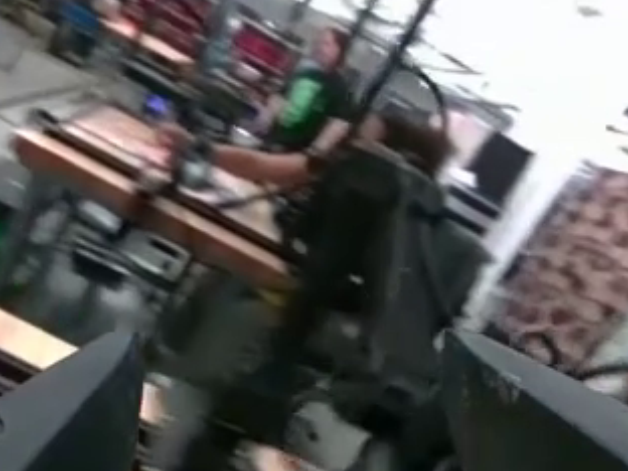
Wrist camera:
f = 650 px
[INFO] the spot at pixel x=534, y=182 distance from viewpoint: 4741mm
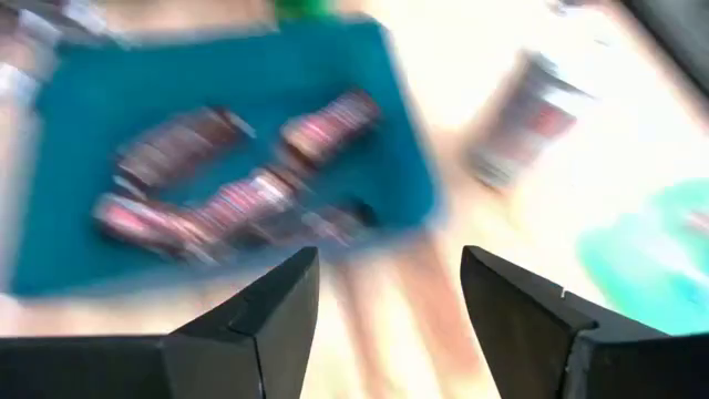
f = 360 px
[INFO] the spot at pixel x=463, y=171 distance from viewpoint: 316mm
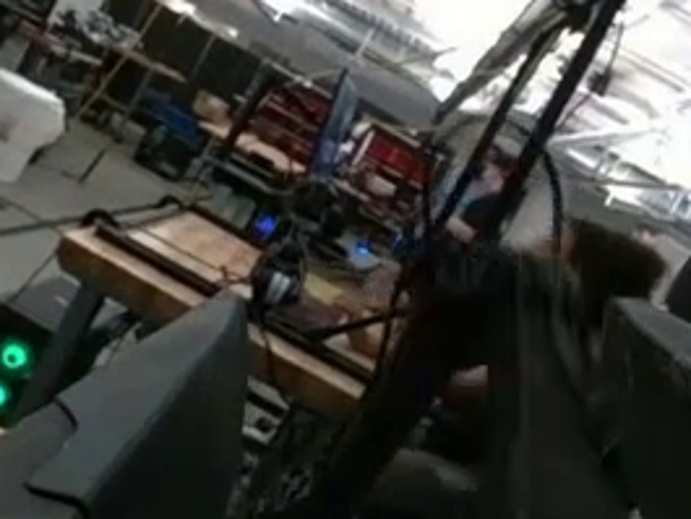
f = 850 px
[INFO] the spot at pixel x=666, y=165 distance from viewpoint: 5212mm
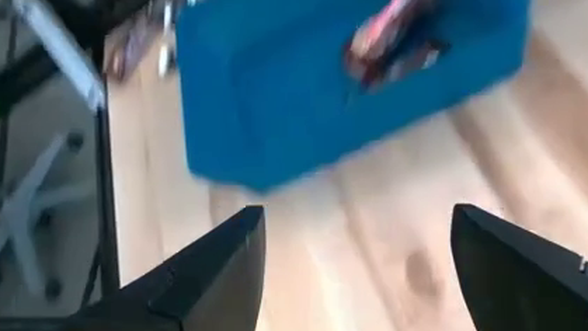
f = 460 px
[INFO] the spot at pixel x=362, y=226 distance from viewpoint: 326mm
